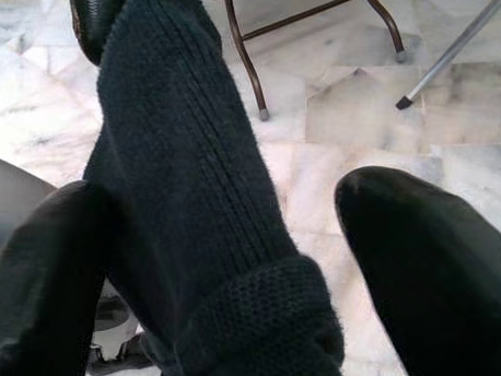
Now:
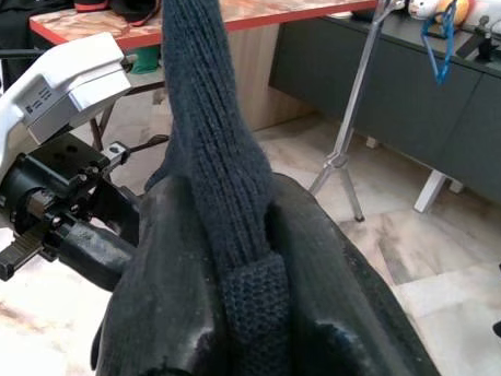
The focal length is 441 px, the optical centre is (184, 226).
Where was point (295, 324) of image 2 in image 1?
on the gripper
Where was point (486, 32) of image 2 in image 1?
out of view
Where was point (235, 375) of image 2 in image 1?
on the gripper
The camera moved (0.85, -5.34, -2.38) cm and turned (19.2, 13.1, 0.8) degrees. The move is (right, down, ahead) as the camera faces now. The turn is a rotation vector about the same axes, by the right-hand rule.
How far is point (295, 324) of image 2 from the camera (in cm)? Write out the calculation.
Same point in image 1: it moves with the camera, so can't triangulate
Depth by eye ≈ 6.0 cm
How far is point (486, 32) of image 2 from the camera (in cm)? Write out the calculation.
Same point in image 1: out of view, so can't triangulate
Depth by eye ≈ 111.2 cm
